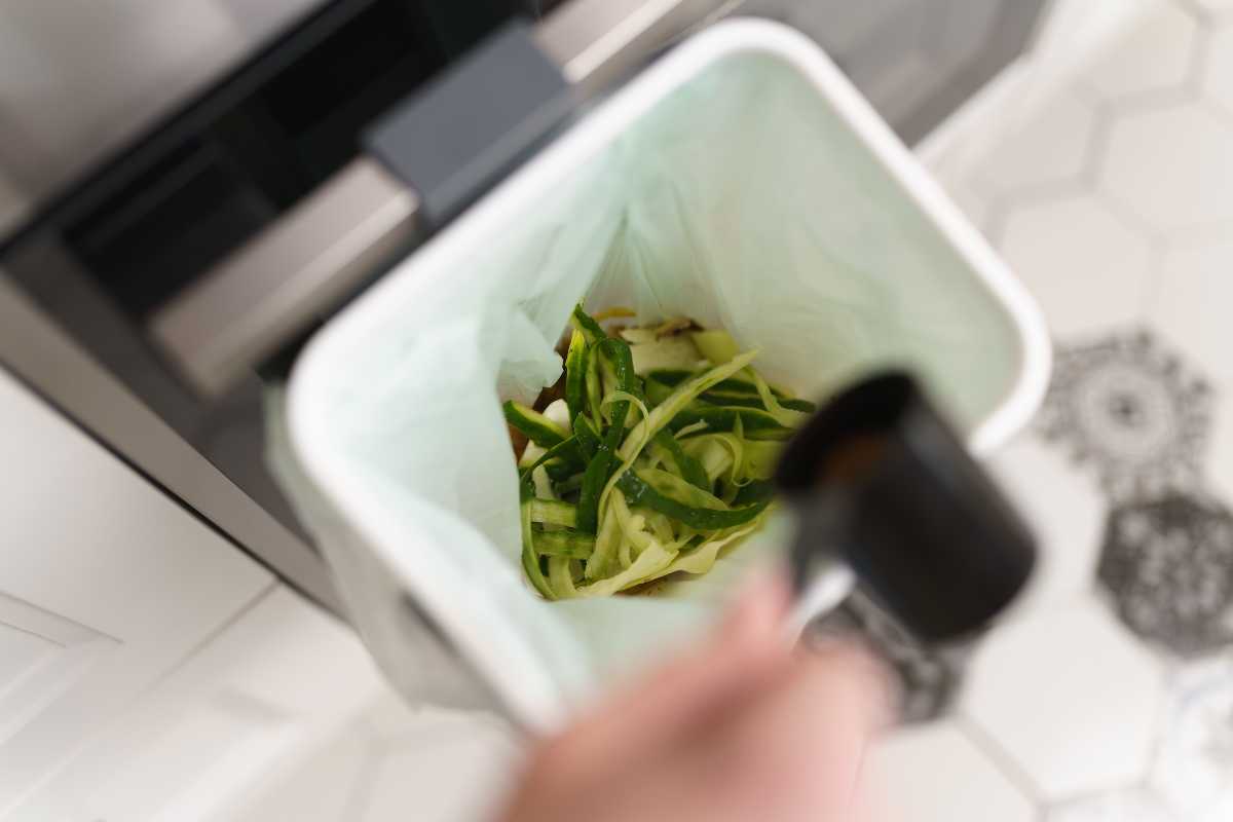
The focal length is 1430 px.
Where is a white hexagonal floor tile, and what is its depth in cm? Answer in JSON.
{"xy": [1067, 699], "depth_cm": 118.5}
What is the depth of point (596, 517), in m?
0.817
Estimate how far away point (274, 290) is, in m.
0.582
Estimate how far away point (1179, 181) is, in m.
1.364
